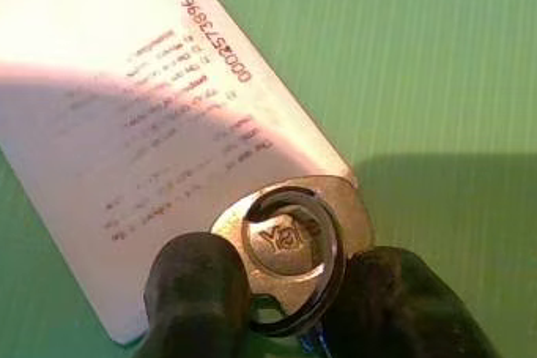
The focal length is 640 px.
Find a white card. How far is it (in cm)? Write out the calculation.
Location: (133, 109)
Edge pixels: (24, 185), (237, 29)
Apparent span = sqrt((237 - 24)**2 + (185 - 29)**2) = 264 px
True span ~ 5.0 cm
Depth = focal length * true span / apparent span = 640 * 5.0 / 264 = 12.1 cm
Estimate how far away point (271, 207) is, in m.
0.111
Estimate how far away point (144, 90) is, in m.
0.120
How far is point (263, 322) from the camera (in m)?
0.110
